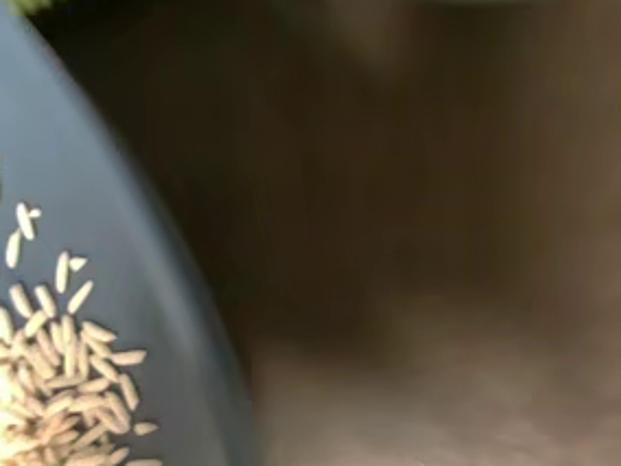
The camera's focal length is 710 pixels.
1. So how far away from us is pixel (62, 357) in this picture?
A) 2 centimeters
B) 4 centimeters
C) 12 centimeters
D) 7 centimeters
C) 12 centimeters
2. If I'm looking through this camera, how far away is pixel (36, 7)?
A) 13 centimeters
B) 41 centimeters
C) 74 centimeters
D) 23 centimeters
A) 13 centimeters
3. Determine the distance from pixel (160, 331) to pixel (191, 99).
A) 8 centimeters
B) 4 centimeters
B) 4 centimeters
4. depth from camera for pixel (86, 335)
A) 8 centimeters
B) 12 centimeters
B) 12 centimeters
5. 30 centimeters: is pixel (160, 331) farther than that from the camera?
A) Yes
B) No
B) No
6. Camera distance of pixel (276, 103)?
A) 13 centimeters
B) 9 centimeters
A) 13 centimeters
